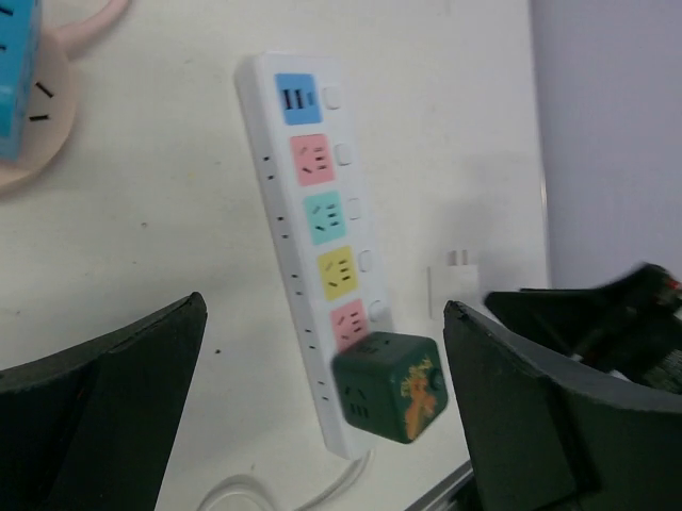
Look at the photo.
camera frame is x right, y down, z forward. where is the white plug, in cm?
(11.5, 1.9, 42.1)
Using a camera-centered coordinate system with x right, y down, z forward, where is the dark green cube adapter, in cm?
(3.3, 8.2, 26.0)
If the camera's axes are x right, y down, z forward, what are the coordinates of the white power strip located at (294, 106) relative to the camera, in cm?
(-3.1, -10.3, 28.4)
